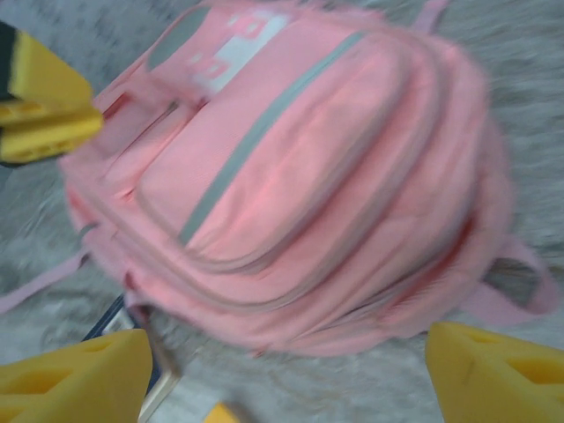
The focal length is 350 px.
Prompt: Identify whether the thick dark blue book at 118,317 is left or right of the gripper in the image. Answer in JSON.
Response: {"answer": "left"}

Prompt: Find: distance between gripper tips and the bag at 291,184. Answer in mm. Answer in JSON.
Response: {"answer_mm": 146}

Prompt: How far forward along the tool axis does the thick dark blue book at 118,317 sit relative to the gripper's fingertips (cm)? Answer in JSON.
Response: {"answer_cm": 22.0}

